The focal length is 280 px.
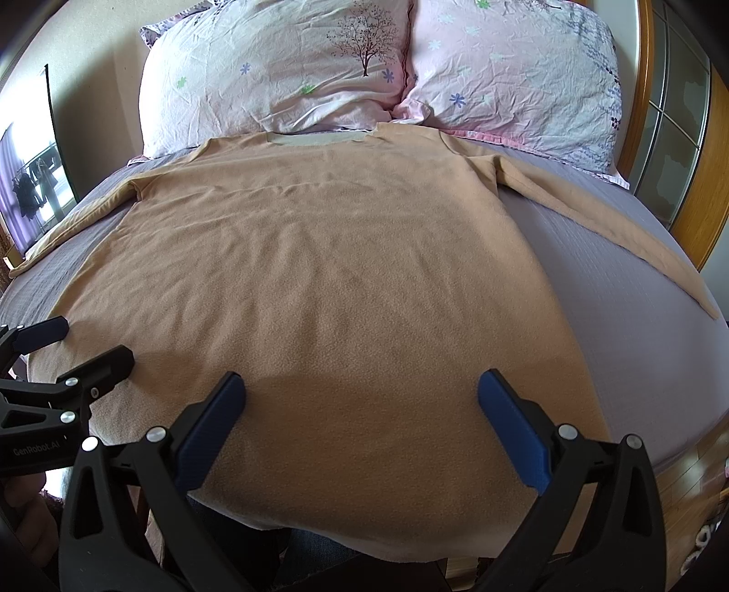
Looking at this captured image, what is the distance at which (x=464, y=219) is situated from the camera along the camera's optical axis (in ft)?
0.697

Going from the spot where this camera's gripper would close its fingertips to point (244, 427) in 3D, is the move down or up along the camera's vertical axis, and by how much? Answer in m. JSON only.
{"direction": "down", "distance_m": 0.019}

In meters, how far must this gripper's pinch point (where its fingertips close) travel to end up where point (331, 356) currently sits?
0.018

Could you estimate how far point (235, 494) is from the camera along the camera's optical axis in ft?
0.274

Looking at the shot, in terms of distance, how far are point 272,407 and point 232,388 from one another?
0.021 m

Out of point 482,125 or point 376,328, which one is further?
point 482,125

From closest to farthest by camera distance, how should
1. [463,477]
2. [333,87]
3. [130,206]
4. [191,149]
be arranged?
[463,477]
[130,206]
[333,87]
[191,149]

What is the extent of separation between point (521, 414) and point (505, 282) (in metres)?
0.107

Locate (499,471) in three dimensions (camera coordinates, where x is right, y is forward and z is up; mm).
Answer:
(57, 89, -72)

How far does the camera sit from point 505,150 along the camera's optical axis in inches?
15.57

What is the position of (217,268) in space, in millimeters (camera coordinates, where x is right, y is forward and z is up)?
(-99, 174, 20)

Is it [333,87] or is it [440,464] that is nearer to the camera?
[440,464]

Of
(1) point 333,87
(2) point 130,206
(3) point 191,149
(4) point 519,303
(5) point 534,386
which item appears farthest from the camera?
(3) point 191,149

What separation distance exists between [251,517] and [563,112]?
24.31 inches

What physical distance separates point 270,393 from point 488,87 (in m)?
0.502

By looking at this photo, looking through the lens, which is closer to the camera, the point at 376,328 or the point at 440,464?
the point at 440,464

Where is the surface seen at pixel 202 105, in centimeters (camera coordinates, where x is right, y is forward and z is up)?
(-27.8, 34.5, 33.6)

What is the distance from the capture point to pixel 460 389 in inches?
4.59

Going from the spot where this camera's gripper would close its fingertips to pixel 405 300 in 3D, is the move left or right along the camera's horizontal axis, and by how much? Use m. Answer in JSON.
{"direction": "right", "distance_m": 0.023}

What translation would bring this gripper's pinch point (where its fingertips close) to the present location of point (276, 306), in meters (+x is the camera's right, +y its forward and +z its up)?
(-0.048, 0.022, 0.031)

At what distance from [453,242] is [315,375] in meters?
0.133

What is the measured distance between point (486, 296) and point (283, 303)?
4.65 inches

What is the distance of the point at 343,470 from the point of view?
9.4cm

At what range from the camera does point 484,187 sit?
22.7 cm

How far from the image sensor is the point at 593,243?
0.206m

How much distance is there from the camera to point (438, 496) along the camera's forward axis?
85mm

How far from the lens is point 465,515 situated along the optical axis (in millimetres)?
78
